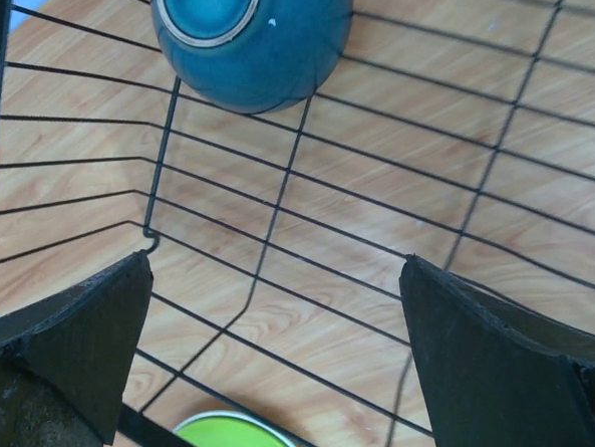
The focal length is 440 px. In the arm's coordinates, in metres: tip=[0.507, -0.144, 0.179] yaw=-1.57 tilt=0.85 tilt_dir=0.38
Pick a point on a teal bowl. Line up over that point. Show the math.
Teal bowl: at (252, 20)
Going straight down, the gripper lands at: (367, 211)
Gap right in the picture ≈ -0.042 m
Gap up in the picture ≈ 0.103 m
Picture right, in the arm's axes = (cos(yaw), sin(yaw)) = (cos(-1.57), sin(-1.57)) = (0.001, -1.000)
Picture up, in the arm's axes = (-sin(yaw), cos(yaw)) = (1.000, 0.001)
Move = gap right × picture right + gap up × picture up = -0.042 × (0.001, -1.000) + 0.103 × (1.000, 0.001) = (0.103, 0.042) m
New position = tip + move = (0.507, -0.144) + (0.103, 0.042) = (0.610, -0.102) m
Length of the move = √(0.103² + 0.042²) = 0.111 m
Lined up before the move (within 0.02 m)? 0.111 ≥ 0.02, so no
